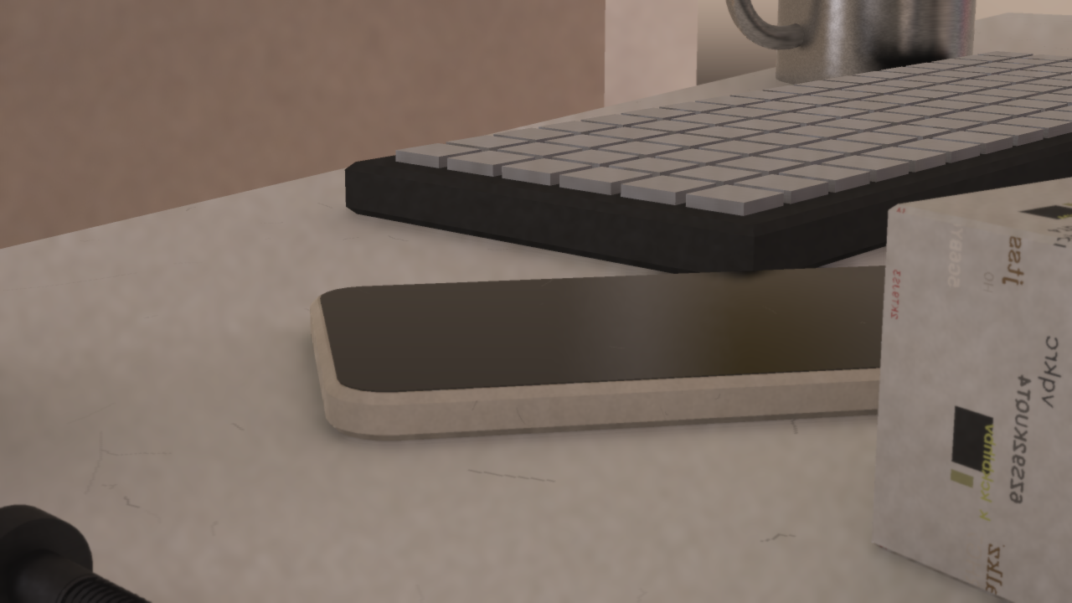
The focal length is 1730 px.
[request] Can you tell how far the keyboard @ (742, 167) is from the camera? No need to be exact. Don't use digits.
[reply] Four hundred twenty-nine millimetres.
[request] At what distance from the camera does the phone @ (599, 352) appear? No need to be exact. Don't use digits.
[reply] Two hundred ninety-eight millimetres.
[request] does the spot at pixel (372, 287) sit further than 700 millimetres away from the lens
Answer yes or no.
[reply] No.
